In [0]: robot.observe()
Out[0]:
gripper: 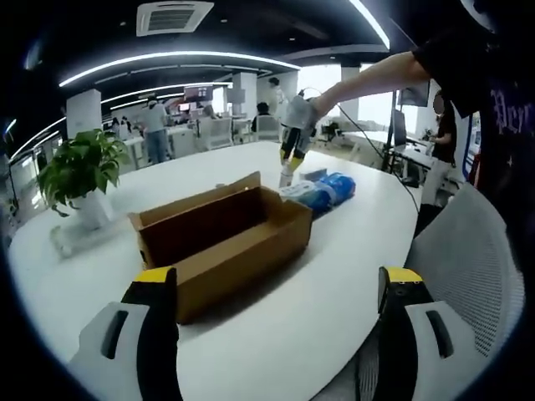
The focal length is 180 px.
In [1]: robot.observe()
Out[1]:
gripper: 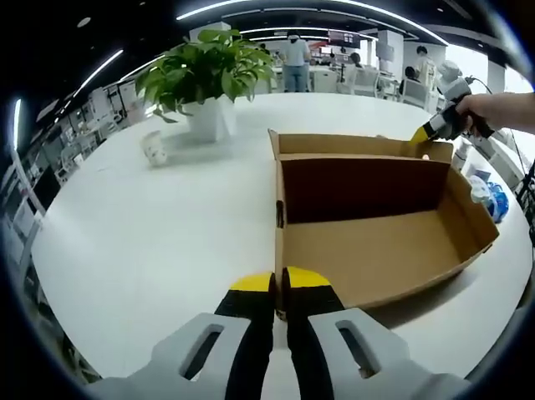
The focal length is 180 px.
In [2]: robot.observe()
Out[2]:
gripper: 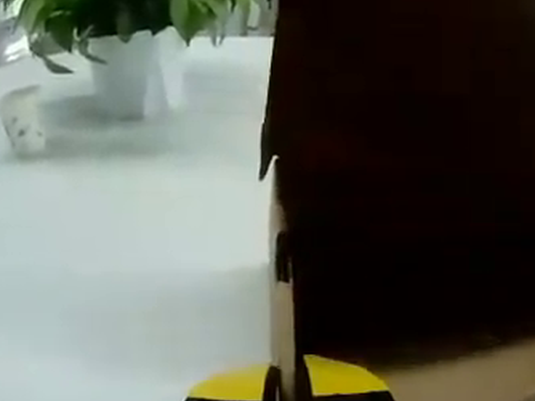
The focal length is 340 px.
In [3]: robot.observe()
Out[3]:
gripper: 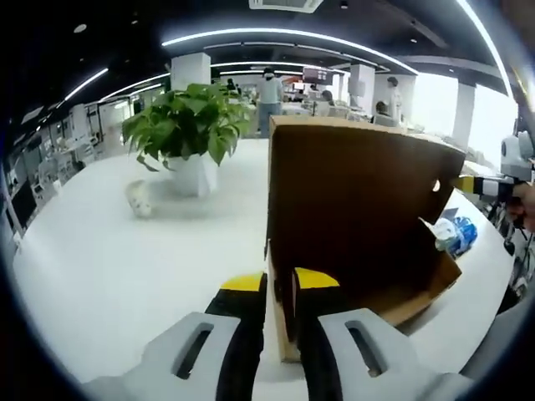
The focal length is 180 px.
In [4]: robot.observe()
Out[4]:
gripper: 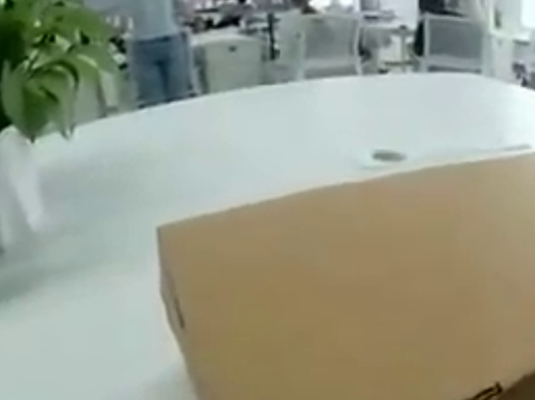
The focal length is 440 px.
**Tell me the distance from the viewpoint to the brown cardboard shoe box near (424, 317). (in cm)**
Roughly 13.5 cm from the viewpoint.

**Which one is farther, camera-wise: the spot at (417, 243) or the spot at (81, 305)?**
I think the spot at (81, 305).

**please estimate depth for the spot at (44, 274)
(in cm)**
Estimated at 36.9 cm.

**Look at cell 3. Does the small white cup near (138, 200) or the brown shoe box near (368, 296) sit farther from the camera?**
The small white cup is further.

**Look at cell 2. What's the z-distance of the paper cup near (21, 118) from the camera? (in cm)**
34.9 cm from the camera.

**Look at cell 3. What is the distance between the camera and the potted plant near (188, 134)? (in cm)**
35.3 cm or so.

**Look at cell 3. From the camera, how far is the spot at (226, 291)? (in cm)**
Around 7.9 cm.

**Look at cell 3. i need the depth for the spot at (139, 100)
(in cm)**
Depth: 379.6 cm.

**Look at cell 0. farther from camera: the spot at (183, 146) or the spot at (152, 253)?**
The spot at (183, 146) lies farther out.

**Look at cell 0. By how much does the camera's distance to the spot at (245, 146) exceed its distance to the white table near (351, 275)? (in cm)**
My estimate is 92.5 cm.

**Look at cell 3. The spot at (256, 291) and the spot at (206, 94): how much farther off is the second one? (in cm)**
The spot at (206, 94) is farther by 23.0 cm.

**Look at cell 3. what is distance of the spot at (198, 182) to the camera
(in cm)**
About 45.2 cm.

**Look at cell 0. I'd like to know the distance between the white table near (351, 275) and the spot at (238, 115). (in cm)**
Roughly 420.2 cm.

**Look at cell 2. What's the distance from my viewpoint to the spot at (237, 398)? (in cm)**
About 8.2 cm.

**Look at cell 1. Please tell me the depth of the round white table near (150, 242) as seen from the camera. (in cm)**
Close to 22.8 cm.

